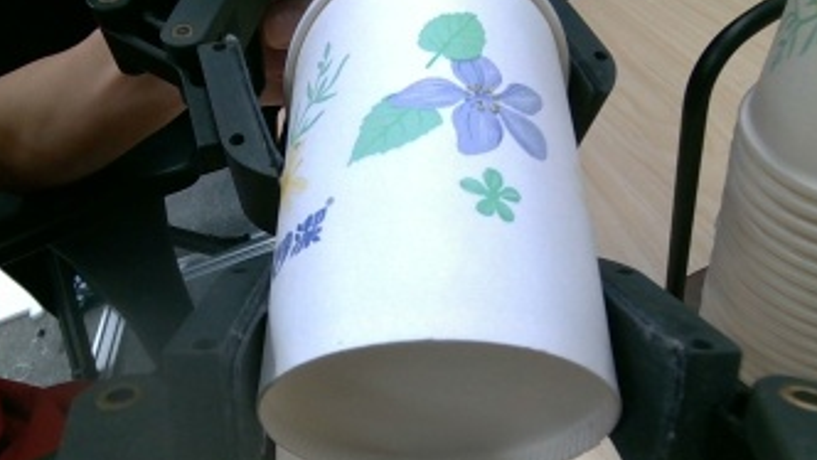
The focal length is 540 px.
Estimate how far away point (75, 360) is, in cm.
121.2
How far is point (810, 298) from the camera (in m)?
0.132
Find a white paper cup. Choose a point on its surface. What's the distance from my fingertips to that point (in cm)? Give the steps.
Where the fingertips would meet: pixel (420, 291), depth ≈ 11.2 cm
White paper cup: pixel (439, 377), depth ≈ 6.1 cm
Forward = object depth - fingertip depth = 6.1 - 11.2 = -5.1 cm
Right of the fingertips ≈ -0.2 cm
Down from the fingertips ≈ 0.7 cm
Distance = sqrt(forward^2 + right^2 + down^2) = sqrt((-5.1)^2 + (-0.2)^2 + 0.7^2) = 5.2 cm
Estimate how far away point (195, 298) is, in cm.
126.2
